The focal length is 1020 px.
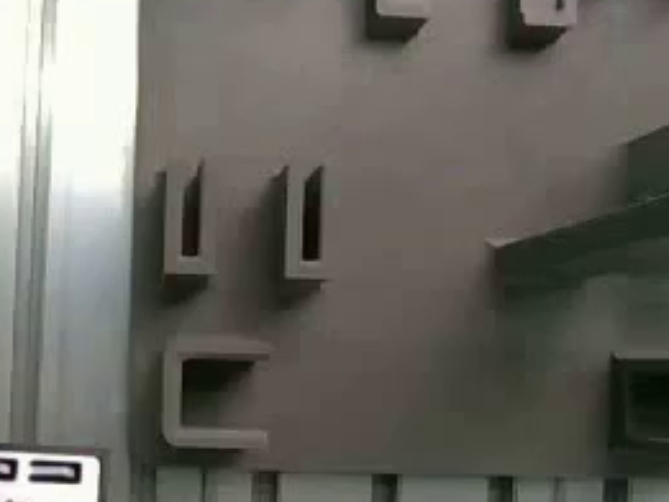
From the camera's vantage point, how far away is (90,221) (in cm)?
29.7

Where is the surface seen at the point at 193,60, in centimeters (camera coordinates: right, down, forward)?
(-4.2, -5.6, 30.5)

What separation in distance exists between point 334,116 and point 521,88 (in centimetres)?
5.8

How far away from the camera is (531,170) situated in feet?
1.059

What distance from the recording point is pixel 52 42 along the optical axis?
0.989 ft

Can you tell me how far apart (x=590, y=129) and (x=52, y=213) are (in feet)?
0.540

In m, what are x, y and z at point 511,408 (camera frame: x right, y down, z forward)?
(0.052, 0.048, 0.312)

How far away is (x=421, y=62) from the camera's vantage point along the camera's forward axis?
32.0 centimetres

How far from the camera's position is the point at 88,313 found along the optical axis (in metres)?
0.292

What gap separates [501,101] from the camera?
32.4cm

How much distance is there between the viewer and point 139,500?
11.37 inches

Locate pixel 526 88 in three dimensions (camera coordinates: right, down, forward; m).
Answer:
(0.056, -0.048, 0.326)

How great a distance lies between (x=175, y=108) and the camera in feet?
0.988

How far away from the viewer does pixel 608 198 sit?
0.327m
